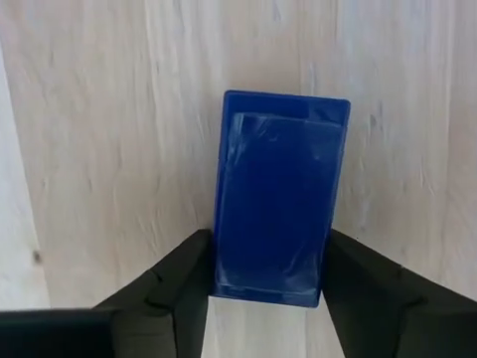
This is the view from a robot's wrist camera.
(1) Would you mind estimating how wide the small blue block seen at [283, 130] is?
Solution: 3.2 cm or so.
(2) Length of the small blue block seen at [283, 130]?
Solution: 5.7 cm, roughly.
